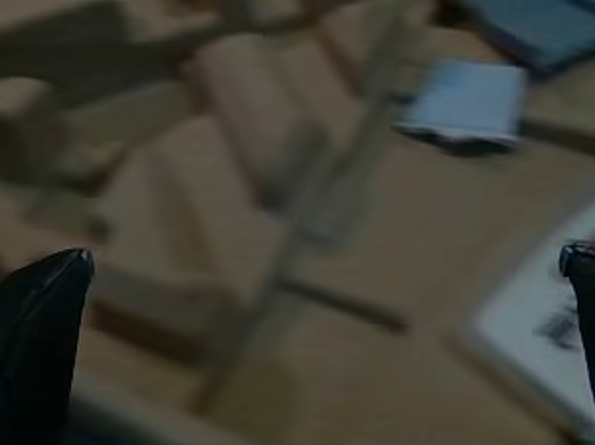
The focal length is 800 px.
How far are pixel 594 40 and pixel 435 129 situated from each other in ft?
0.248

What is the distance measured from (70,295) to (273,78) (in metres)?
0.179

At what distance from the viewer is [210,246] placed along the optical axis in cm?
22.0

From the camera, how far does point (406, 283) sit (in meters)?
0.230

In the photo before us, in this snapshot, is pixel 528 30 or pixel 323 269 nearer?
pixel 323 269

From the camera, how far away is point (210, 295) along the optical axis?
206 mm

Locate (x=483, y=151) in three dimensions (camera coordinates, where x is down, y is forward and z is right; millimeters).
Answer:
(-25, 272, 62)

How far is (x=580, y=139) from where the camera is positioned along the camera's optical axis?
0.888 ft

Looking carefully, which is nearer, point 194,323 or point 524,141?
point 194,323

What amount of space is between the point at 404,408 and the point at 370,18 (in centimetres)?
16.1

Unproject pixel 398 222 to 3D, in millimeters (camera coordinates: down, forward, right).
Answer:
(-1, 249, 31)

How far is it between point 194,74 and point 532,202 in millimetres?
140

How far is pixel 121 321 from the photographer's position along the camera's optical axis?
0.207m

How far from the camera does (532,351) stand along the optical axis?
20.2 centimetres

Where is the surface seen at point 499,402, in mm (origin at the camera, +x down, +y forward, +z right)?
(42, 196, 48)

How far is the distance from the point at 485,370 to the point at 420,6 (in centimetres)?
17.2

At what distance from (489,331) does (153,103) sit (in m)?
0.156

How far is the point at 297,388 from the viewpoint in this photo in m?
0.209

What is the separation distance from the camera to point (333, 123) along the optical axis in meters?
0.259

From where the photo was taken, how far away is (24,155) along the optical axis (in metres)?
0.263

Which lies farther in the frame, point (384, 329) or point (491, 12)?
point (491, 12)
